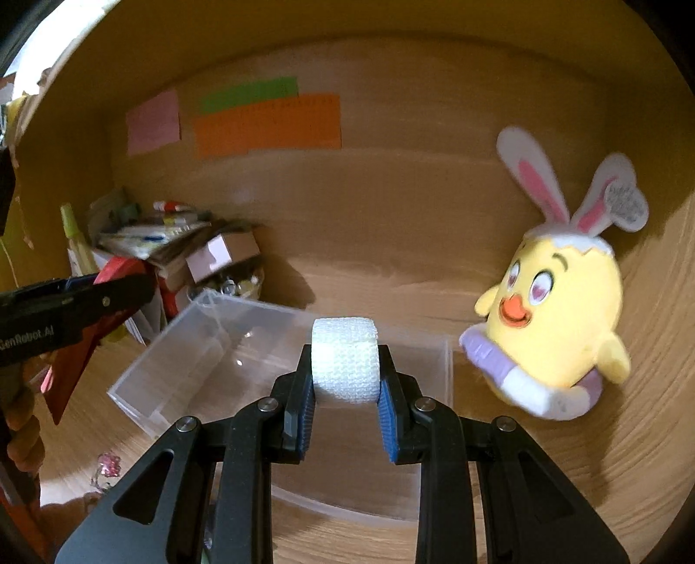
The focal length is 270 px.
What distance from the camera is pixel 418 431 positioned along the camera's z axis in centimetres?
6.6

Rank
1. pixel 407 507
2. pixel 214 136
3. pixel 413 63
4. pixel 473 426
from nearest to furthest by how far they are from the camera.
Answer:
pixel 473 426 → pixel 407 507 → pixel 413 63 → pixel 214 136

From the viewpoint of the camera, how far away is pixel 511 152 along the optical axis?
0.671 feet

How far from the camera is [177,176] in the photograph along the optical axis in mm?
329

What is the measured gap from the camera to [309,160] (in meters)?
0.28

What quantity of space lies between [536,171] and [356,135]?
0.19 metres

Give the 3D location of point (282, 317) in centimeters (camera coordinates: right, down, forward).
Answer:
(-5.8, 2.8, 25.6)

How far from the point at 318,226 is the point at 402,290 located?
0.441 ft

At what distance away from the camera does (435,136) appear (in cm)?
23.4

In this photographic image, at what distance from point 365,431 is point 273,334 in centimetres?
13.6

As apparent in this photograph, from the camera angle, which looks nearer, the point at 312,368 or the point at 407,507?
the point at 312,368

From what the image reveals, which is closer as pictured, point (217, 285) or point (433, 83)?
point (433, 83)

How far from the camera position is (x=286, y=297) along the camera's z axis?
39.4cm

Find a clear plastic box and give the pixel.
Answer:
(183, 347)

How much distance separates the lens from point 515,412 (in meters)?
0.22

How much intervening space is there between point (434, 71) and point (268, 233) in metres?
0.29

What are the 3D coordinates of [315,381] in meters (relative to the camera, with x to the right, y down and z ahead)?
(-0.010, 0.035, 0.097)

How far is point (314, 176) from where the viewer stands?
292mm
